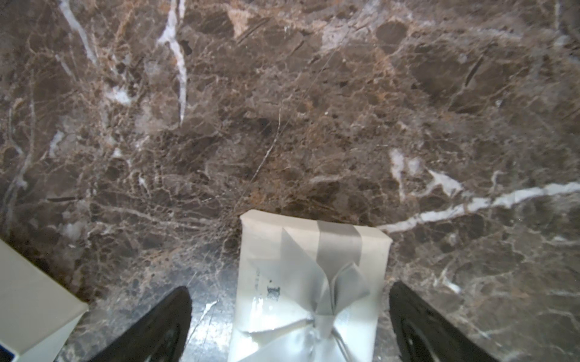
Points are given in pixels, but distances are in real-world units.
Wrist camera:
How far off is the spot at pixel (460, 169) from the spot at pixel (220, 230)? A rough figure will do. Spell it out. fourteen centimetres
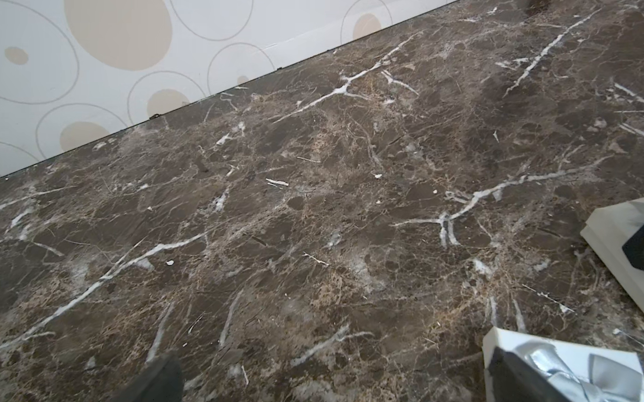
How far off is the spot at pixel (211, 303) from the spot at pixel (538, 30)? A rough figure will do. Spell it out. fifty-four centimetres
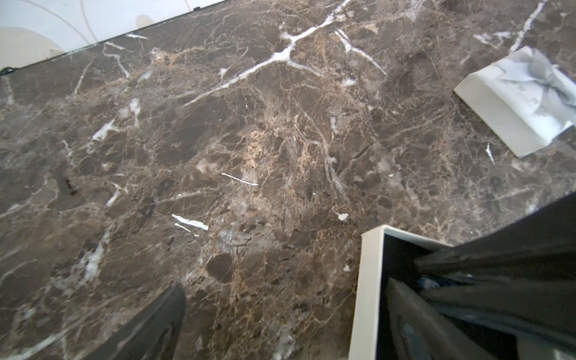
How far off is the spot at pixel (525, 66) from the spot at pixel (216, 163)? A rough figure will do. Spell it out. twenty-seven centimetres
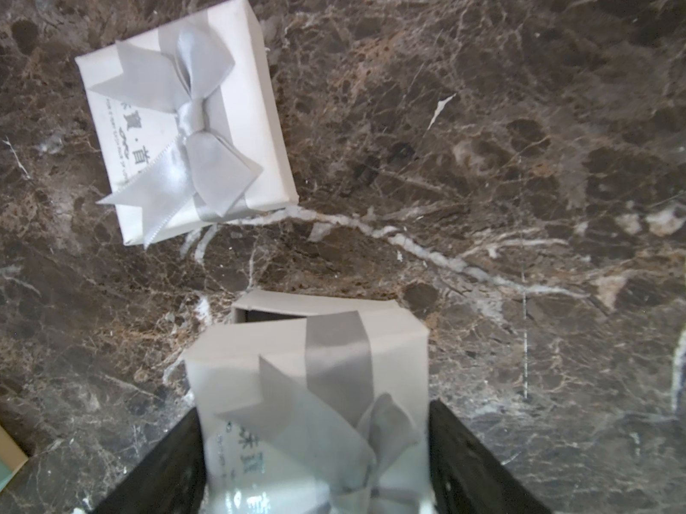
How far off is the spot at pixel (40, 91) from the spot at pixel (210, 313)? A rough figure will do. Spell it out. fifteen centimetres
